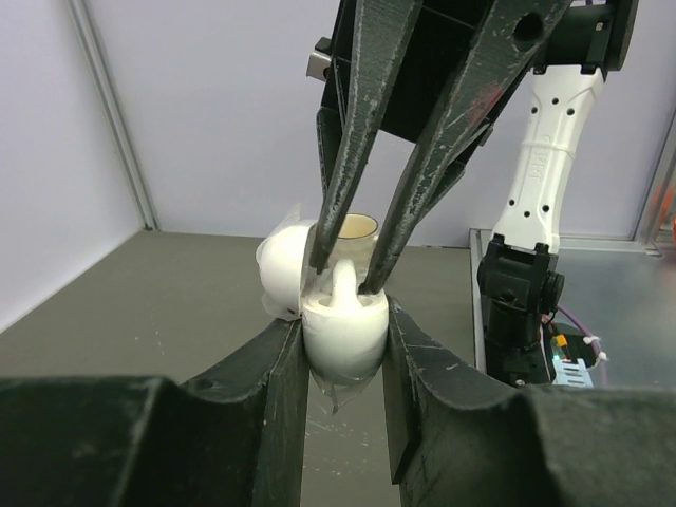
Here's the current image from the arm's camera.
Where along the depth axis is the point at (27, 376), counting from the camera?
Roughly 54.9 cm.
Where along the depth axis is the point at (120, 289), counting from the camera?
Roughly 72.1 cm.
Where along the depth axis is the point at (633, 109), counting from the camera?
Roughly 66.4 cm.
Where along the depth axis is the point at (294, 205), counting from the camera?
Roughly 87.9 cm.
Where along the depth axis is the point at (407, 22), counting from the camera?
Roughly 11.3 cm.
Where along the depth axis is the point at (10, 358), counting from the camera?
Roughly 58.1 cm.
